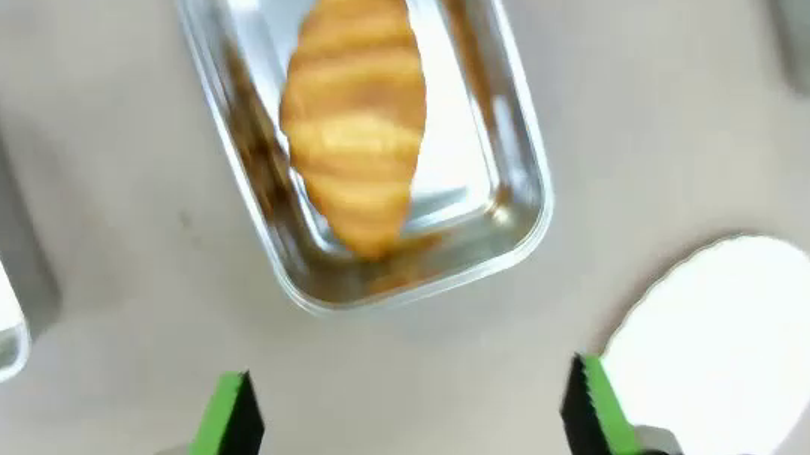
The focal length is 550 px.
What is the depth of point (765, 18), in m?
0.266
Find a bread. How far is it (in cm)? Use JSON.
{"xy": [355, 95], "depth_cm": 22.6}
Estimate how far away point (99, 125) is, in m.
0.266
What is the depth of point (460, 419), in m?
0.324
